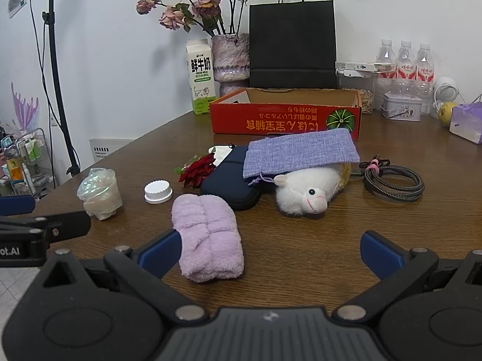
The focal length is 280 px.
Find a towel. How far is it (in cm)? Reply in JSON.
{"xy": [208, 240], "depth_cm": 21.9}
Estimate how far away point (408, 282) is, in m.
0.07
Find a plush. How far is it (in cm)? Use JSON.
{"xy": [304, 191], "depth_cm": 29.7}
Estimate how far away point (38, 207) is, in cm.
33.6
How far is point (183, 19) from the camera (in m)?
0.70
